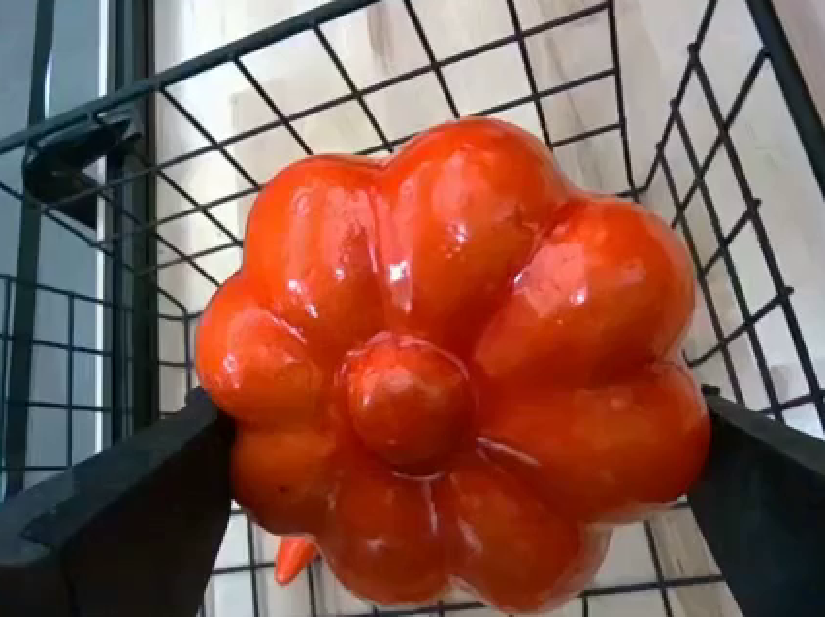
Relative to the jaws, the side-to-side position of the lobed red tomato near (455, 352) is 0.1 inches to the left.
